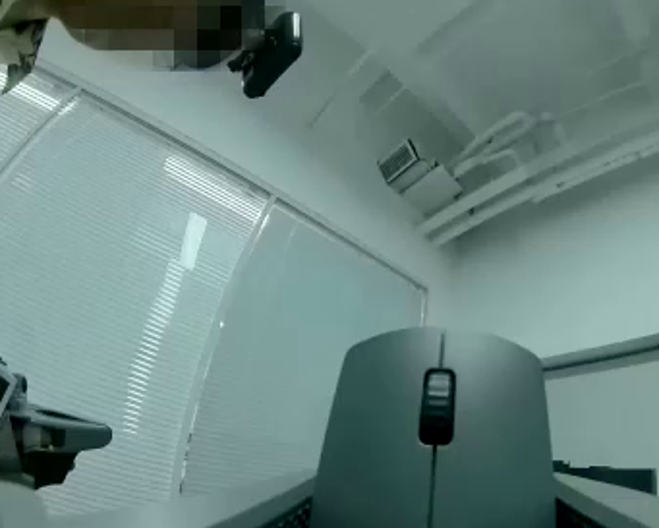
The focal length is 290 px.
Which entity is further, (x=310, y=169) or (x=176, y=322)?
(x=310, y=169)

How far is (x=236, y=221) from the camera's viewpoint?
57.81 inches

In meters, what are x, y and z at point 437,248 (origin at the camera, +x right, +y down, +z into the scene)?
(0.822, -0.144, 2.202)

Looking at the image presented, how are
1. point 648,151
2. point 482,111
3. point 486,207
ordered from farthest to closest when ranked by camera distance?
point 482,111 → point 486,207 → point 648,151

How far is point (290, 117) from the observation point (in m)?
1.920

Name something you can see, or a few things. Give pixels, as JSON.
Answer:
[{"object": "mouse", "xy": [431, 505]}]

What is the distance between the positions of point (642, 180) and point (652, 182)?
6.5cm

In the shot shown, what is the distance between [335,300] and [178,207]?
33.72 inches

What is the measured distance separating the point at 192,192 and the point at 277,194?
415 millimetres

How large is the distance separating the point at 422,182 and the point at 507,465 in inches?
86.00

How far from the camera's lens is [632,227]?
1049 millimetres

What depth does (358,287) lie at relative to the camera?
66.42 inches

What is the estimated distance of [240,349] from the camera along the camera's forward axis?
1.248m

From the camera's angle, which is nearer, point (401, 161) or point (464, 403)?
point (464, 403)

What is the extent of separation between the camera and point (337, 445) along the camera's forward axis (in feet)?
0.272

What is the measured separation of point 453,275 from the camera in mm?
2168

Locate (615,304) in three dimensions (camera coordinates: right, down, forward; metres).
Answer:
(1.352, 0.124, 0.961)

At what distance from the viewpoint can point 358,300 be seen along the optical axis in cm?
165.0
